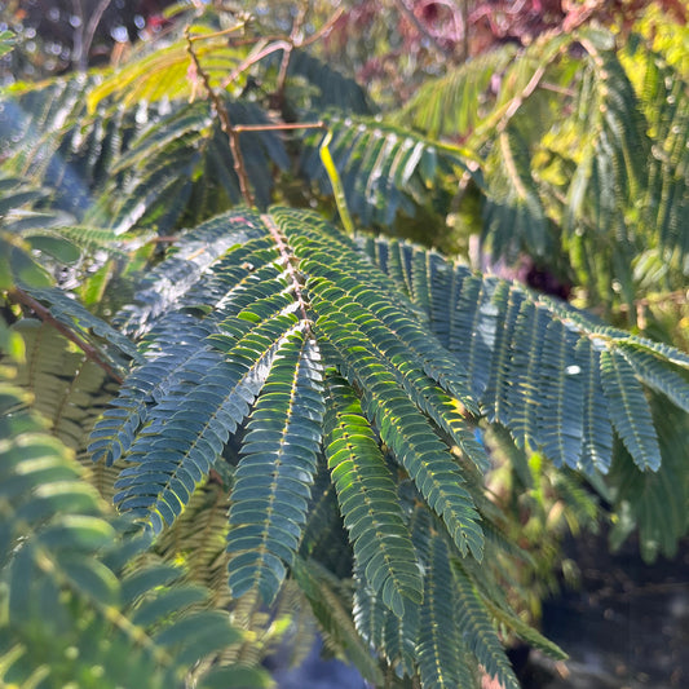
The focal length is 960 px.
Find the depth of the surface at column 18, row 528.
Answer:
29.7 centimetres
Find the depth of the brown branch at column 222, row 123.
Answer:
56.2 centimetres
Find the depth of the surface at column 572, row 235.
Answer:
70.0 centimetres
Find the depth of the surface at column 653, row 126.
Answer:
67.8 centimetres
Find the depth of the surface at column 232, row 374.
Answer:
41.0 centimetres
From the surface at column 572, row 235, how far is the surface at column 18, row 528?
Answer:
50.2 centimetres
